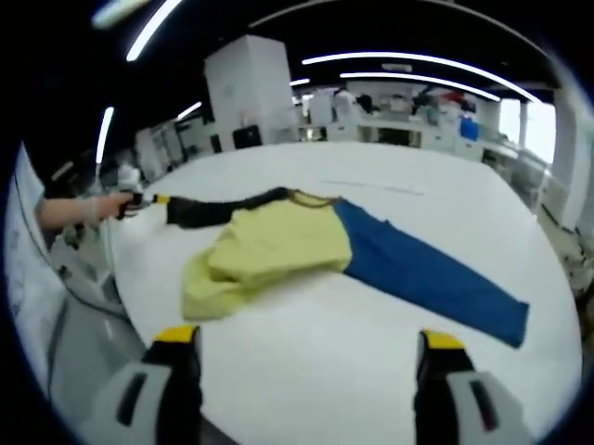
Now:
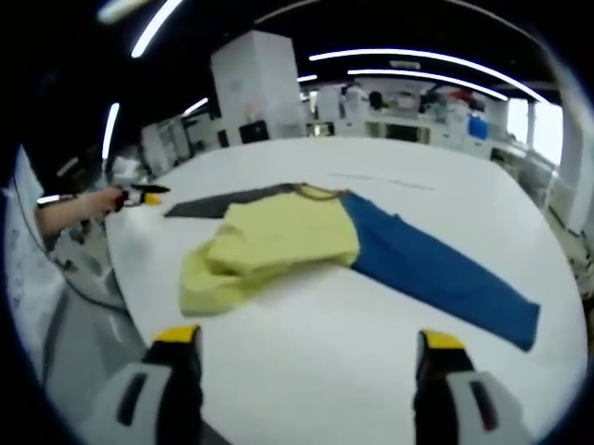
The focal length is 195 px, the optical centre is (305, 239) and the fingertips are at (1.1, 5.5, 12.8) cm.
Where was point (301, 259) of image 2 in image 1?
[297, 265]
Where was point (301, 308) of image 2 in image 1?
[298, 312]
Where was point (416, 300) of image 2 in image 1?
[408, 303]
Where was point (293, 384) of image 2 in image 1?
[292, 384]
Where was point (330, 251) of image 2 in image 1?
[325, 258]
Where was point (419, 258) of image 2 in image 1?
[410, 262]
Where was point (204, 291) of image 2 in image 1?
[205, 297]
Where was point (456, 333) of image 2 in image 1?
[454, 333]
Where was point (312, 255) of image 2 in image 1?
[307, 262]
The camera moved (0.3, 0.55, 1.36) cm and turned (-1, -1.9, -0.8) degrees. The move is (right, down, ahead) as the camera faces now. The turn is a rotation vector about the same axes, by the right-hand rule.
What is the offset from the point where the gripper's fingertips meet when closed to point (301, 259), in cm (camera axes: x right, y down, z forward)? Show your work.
Match in image 1: (297, 265)
Lens distortion: small
Corrected for the turn = (297, 265) rotated by (1, 1.9, 0.8) degrees = (303, 261)
Parallax in x = 303 - 301 = 2 px, too small to triangulate
Estimated depth ≈ 25.2 cm
Right of the camera = (x - centre x) · depth / focal length = (301 - 305) · 25.2 / 195 = -0.5 cm
Down from the camera = (y - centre y) · depth / focal length = (259 - 239) · 25.2 / 195 = 2.6 cm
From the fingertips = (right, down, depth) - fingertips = (-0.5, 2.6, 25.2) - (1.1, 5.5, 12.8) = (-1.6, -2.9, 12.4) cm
Between the fingers? no
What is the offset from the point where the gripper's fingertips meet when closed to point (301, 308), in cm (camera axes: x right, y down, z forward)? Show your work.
Match in image 1: (298, 312)
Lens distortion: small
Corrected for the turn = (298, 312) rotated by (1, 1.9, 0.8) degrees = (304, 308)
Parallax in x = 304 - 301 = 3 px, too small to triangulate
Estimated depth ≈ 22.2 cm
Right of the camera ≈ -0.5 cm
Down from the camera ≈ 8.2 cm
From the fingertips = (right, down, depth) - fingertips = (-0.5, 8.2, 22.2) - (1.1, 5.5, 12.8) = (-1.6, 2.7, 9.4) cm
Between the fingers? no
